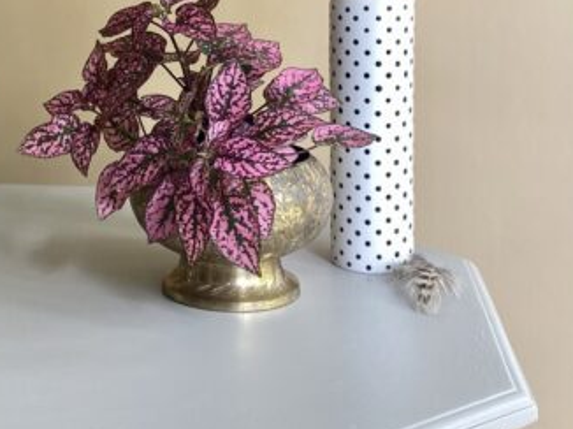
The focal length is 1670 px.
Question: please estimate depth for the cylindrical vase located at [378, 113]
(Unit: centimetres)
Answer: 102.4 centimeters

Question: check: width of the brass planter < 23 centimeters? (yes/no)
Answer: Yes

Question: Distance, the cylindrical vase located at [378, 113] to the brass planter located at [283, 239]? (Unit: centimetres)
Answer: 11.9 centimeters

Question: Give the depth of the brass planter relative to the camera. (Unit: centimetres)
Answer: 95.2 centimeters

